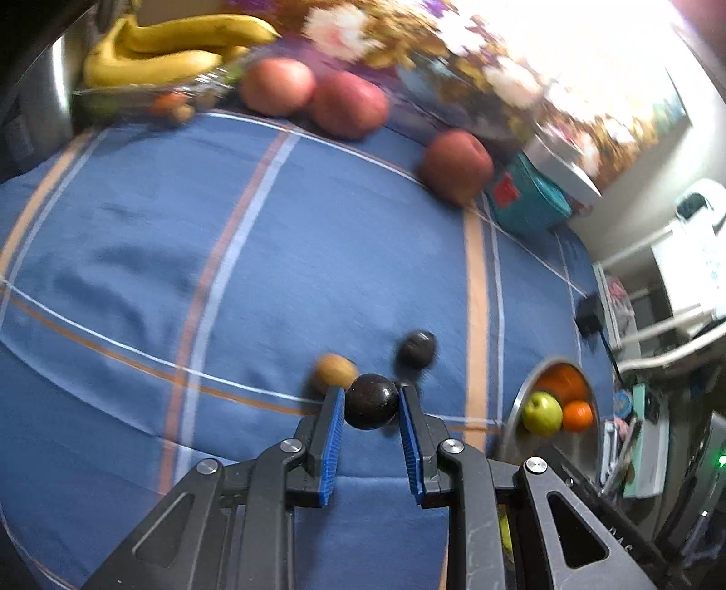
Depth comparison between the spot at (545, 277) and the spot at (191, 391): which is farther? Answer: The spot at (545, 277)
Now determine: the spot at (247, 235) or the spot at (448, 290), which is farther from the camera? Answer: The spot at (448, 290)
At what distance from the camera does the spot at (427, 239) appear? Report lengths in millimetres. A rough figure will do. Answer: Approximately 239 mm
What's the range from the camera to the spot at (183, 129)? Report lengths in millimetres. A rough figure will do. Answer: Approximately 169 mm
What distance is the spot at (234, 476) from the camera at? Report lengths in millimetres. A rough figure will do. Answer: Approximately 65 mm
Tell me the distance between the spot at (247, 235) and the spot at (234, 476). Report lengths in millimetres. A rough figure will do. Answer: Approximately 155 mm
